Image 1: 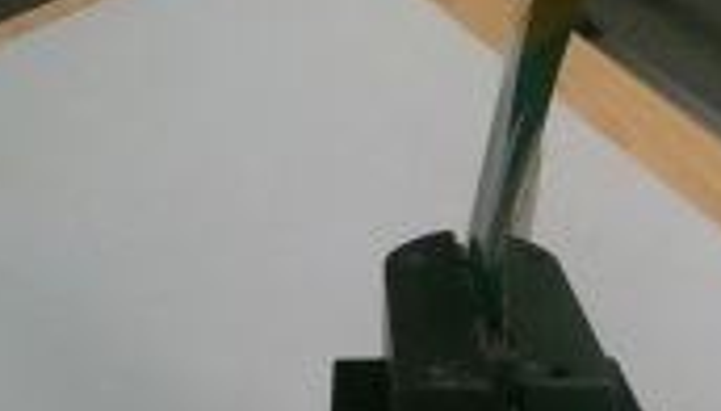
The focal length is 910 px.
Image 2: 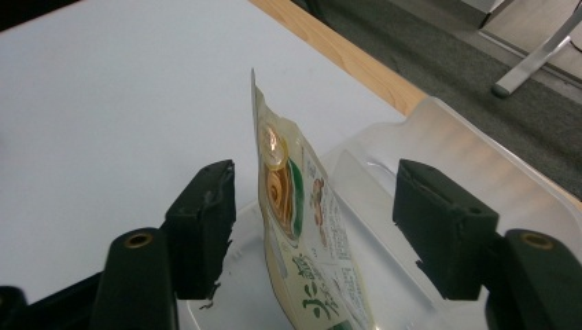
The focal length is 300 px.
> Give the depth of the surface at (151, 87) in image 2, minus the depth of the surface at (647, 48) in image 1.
-1098 millimeters
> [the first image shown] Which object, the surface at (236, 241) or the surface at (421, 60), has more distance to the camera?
the surface at (421, 60)
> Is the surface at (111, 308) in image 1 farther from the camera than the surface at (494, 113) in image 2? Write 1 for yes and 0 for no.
0
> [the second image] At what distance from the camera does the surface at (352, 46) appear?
392 millimeters
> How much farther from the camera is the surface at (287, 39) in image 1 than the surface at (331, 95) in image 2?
172 millimeters
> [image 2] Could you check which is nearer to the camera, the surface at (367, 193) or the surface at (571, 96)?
the surface at (367, 193)
